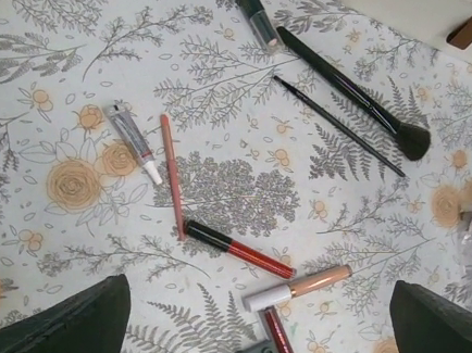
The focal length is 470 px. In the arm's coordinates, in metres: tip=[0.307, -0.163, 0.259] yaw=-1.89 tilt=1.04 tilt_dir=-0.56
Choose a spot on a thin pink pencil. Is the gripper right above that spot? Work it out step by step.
Thin pink pencil: at (166, 127)
Where the gripper would land: (148, 292)
Offset right in the picture ≈ 0.009 m
Offset up in the picture ≈ 0.136 m
Picture right, in the arm's axes = (cos(yaw), sin(yaw)) = (cos(-1.89), sin(-1.89)) = (-0.314, -0.949)
Picture up, in the arm's axes = (-sin(yaw), cos(yaw)) = (0.949, -0.314)
Move = offset right × picture right + offset up × picture up = 0.009 × (-0.314, -0.949) + 0.136 × (0.949, -0.314) = (0.126, -0.051) m
Target = tip + move = (0.307, -0.163) + (0.126, -0.051) = (0.433, -0.214) m
Distance to move = √(0.126² + (-0.051)²) = 0.136 m
Lined up (within 0.02 m)? 0.136 ≥ 0.02, so no
